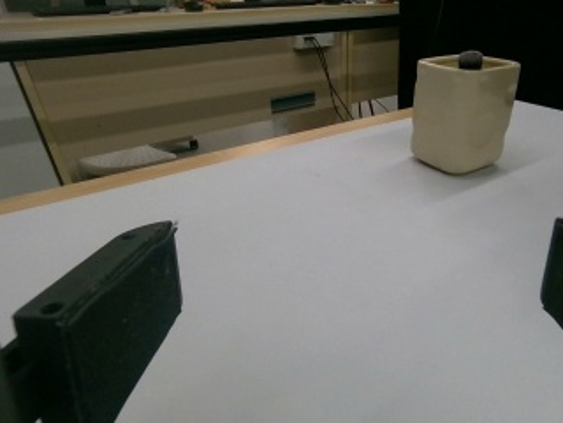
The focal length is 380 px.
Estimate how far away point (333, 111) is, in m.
1.79
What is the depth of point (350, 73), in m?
1.73
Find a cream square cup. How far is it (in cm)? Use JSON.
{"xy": [463, 99], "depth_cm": 36.4}
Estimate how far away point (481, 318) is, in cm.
23.2
